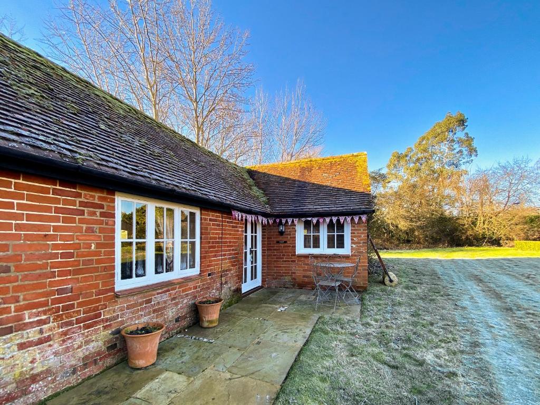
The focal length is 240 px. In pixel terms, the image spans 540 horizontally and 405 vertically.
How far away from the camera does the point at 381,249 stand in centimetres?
2109

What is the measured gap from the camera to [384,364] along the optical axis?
3359mm

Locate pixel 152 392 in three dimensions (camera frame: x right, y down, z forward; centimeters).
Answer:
(-133, 216, 269)

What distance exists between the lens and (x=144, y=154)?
14.9 feet

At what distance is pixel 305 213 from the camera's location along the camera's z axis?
7.56m

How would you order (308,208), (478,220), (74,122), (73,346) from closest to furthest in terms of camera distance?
1. (73,346)
2. (74,122)
3. (308,208)
4. (478,220)

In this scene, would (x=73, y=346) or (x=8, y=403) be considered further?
(x=73, y=346)

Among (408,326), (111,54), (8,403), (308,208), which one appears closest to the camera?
(8,403)

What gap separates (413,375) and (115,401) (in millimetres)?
3550

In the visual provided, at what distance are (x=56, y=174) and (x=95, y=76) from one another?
13032 millimetres

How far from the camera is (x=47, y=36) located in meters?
10.2

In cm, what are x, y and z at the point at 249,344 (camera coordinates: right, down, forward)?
(-35, 236, 395)

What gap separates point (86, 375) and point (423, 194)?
81.1 feet

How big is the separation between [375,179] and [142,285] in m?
24.2

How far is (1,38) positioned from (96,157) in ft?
11.8

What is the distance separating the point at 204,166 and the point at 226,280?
3220 mm

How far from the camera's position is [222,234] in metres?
5.82

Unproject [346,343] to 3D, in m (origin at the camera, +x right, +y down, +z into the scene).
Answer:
(1.28, 2.37, 3.99)

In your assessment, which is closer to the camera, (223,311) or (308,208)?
(223,311)

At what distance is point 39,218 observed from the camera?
2.56 m

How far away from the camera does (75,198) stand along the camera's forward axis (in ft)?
9.48

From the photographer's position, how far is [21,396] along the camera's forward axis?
2309mm
